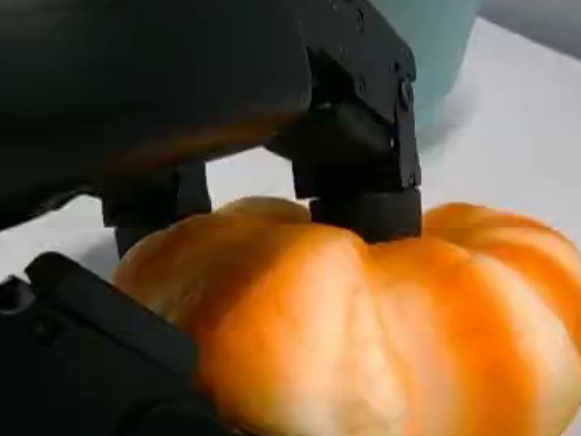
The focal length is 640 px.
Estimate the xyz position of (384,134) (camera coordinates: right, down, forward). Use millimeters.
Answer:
(20, -17, 133)

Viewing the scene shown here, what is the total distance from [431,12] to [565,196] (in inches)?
3.63

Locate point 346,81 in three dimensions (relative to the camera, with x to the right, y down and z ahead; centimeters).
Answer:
(1.0, -2.5, 11.9)

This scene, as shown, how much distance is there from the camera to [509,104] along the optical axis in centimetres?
29.8

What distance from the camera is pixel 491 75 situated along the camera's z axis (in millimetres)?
318

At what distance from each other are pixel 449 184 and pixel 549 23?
202 mm

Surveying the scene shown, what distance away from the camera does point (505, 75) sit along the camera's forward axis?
32.0cm

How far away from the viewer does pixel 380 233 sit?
5.46 inches

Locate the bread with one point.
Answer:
[407,352]

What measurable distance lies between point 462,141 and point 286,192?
85mm

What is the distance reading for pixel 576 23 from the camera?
38.5cm

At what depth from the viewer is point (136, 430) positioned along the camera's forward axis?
82 millimetres

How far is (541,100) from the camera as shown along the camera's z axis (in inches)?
12.02

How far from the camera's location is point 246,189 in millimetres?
230
